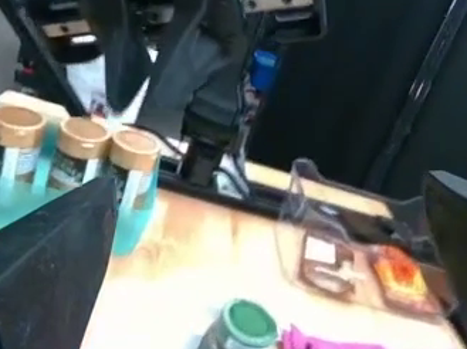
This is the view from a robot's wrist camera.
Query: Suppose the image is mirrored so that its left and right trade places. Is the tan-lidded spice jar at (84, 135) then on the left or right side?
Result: Right
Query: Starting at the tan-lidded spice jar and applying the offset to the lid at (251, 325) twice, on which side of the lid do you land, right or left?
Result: Right
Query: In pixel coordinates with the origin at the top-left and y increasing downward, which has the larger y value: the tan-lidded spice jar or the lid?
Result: The lid
